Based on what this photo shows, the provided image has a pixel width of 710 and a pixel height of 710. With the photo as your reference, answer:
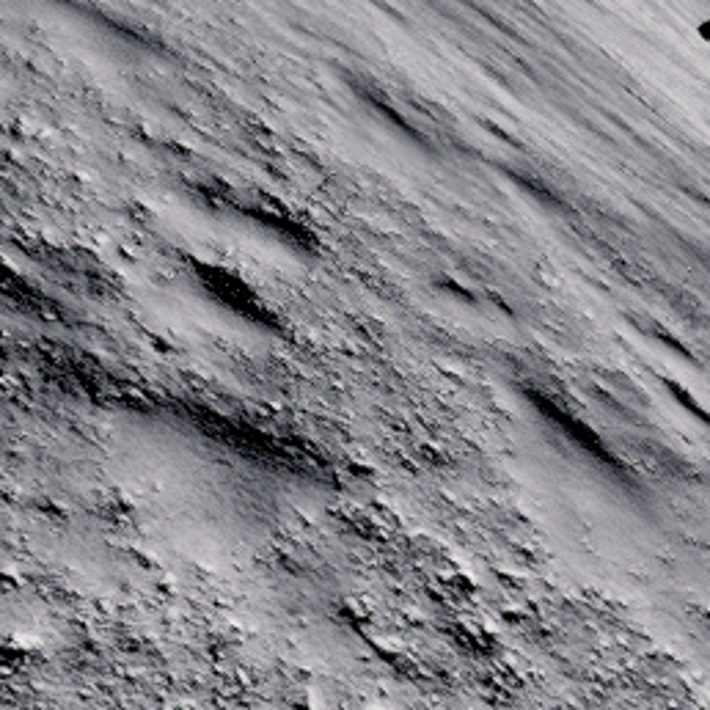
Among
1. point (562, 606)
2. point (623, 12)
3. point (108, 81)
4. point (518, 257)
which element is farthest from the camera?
point (623, 12)

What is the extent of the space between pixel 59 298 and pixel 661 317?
608cm

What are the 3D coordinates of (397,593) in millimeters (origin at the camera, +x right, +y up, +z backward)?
(199, -1088, -3889)

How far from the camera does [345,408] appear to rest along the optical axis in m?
4.76

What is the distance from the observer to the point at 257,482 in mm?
4012

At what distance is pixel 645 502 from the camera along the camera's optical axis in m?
5.55

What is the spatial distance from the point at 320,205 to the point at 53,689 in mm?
4259

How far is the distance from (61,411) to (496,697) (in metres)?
2.23

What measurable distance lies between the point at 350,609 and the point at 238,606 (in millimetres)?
522

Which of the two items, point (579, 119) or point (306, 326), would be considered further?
point (579, 119)

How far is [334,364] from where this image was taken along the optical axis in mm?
5029

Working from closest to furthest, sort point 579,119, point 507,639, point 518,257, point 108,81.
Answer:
point 507,639 < point 108,81 < point 518,257 < point 579,119

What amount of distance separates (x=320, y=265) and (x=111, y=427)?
90.1 inches

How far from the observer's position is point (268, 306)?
515 cm

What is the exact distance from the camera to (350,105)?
820 cm

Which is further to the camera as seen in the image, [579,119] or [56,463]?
[579,119]

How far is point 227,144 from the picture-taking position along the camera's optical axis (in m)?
6.45

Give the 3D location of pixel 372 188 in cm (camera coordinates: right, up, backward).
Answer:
(16, 127, -712)

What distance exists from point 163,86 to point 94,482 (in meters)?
3.89

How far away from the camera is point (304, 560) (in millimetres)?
3782

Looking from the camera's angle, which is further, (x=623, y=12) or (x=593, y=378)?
(x=623, y=12)

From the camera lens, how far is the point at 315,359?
4978 millimetres

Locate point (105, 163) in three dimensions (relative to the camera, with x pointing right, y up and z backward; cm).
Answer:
(-144, 109, -547)
